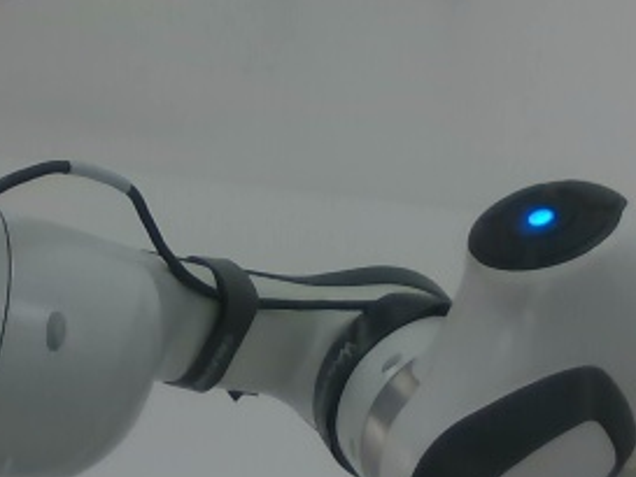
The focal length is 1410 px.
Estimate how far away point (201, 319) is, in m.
0.679
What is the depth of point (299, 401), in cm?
72.9
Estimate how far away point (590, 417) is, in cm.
62.2
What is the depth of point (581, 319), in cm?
62.1
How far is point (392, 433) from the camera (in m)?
0.650
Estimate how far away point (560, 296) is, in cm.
61.6
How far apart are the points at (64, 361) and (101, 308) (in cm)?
2.7
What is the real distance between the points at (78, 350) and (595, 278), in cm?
23.6
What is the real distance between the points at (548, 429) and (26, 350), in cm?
24.3
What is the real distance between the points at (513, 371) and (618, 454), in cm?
6.3
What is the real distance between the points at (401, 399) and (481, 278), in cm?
6.7
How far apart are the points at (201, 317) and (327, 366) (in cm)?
7.7
